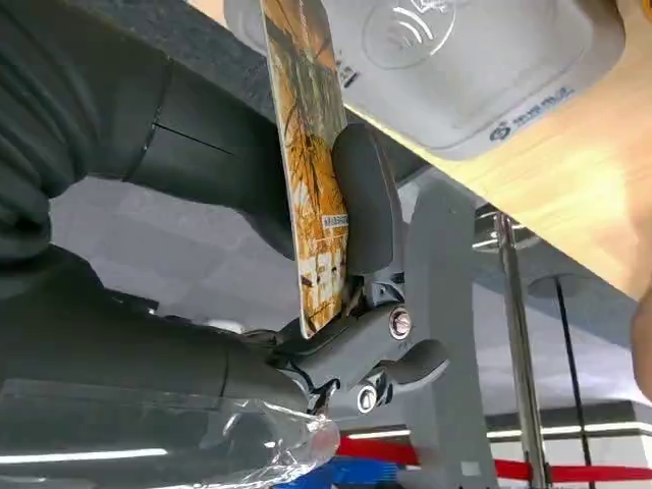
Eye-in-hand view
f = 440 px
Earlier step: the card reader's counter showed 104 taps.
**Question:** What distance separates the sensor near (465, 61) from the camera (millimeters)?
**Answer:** 154mm

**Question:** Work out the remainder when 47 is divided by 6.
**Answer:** The remainder when 47 is divided by 6 is 5.

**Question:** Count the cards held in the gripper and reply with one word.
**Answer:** One

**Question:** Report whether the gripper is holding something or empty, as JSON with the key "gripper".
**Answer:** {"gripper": "holding something"}

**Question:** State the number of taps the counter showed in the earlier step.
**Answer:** 104 taps

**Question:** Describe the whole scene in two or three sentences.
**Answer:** A dark robotic gripper holds a thin card printed with an orange, autumn-like picture. Beside it is a light wooden surface with a grey panel bearing a contactless-style wave symbol. Metal posts, a red band and a pale floor are visible in the background.

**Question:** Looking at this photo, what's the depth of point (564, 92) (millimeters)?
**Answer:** 160mm

